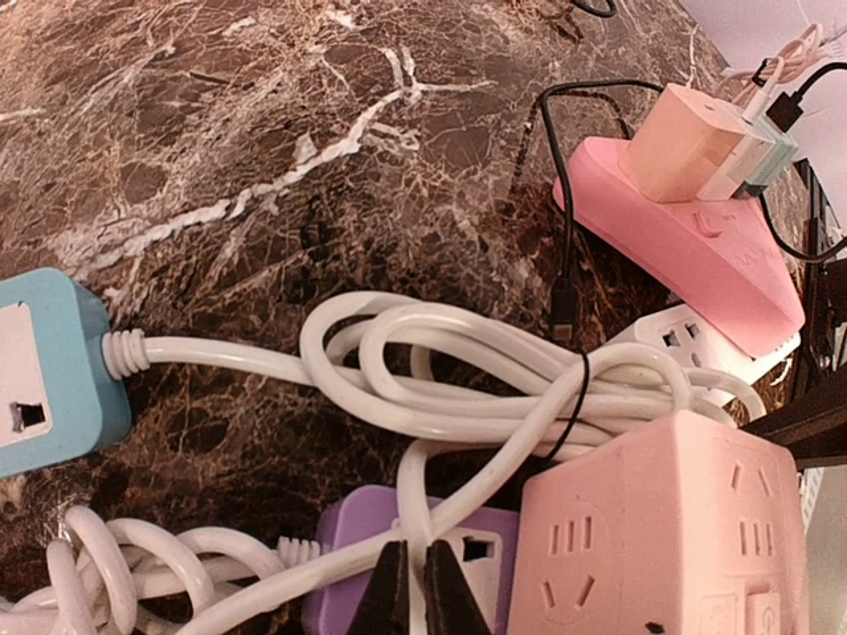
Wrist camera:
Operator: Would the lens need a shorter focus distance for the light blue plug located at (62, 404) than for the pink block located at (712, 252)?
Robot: Yes
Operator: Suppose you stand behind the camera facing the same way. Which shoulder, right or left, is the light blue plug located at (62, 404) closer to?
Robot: Left
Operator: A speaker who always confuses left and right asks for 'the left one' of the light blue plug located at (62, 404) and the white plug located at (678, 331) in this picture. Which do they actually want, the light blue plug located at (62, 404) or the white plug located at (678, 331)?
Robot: The white plug
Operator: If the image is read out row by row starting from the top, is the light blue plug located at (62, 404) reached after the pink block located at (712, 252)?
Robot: Yes
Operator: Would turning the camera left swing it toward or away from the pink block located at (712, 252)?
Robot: Away from
